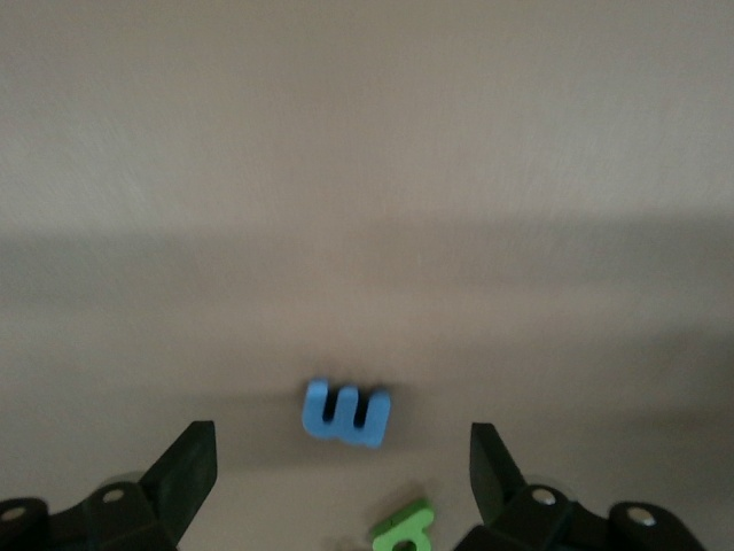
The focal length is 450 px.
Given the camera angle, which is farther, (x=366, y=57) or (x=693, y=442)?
(x=693, y=442)

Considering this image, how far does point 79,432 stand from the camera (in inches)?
7.67

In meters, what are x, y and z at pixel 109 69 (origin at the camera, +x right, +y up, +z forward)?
(-0.103, 0.083, 0.173)

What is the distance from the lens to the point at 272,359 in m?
0.194

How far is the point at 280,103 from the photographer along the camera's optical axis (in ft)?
0.583

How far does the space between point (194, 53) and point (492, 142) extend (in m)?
0.125

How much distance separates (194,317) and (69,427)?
0.249 ft

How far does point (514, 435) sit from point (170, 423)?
0.155m

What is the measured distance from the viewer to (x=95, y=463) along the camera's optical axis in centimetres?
19.7

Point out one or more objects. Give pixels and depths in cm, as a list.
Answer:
- green looped letter [404,526]: 19.9 cm

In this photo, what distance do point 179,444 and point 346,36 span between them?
159mm

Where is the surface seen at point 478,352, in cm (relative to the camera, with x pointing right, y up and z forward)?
(4.8, -3.2, 19.6)

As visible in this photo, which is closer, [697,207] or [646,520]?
[646,520]

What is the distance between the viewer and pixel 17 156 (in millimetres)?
177

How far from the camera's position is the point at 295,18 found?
174 millimetres

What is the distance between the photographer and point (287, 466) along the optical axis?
0.201 metres

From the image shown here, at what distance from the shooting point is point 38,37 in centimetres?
17.1
